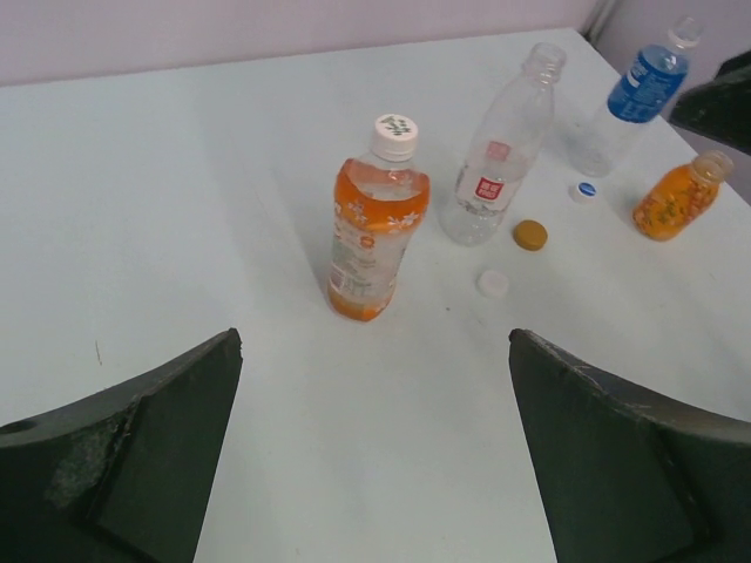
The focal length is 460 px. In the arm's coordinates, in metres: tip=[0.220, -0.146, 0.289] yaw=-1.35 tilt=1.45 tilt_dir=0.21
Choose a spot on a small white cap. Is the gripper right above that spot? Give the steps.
Small white cap: pixel (394, 135)
Where the gripper would land: (328, 484)
Offset right in the image ≈ 0.021 m
Offset up in the image ≈ 0.174 m
Image right, in the arm's axes = (cos(yaw), sin(yaw)) = (cos(-1.35), sin(-1.35)) = (0.219, -0.976)
Image up, in the arm's axes = (-sin(yaw), cos(yaw)) = (0.976, 0.219)
Move = offset right × image right + offset up × image up = 0.021 × (0.219, -0.976) + 0.174 × (0.976, 0.219) = (0.174, 0.018) m
Goal = tip + move = (0.220, -0.146) + (0.174, 0.018) = (0.394, -0.128) m
Length of the move = √(0.174² + 0.018²) = 0.175 m
Lined up (within 0.02 m)? 0.175 ≥ 0.02, so no
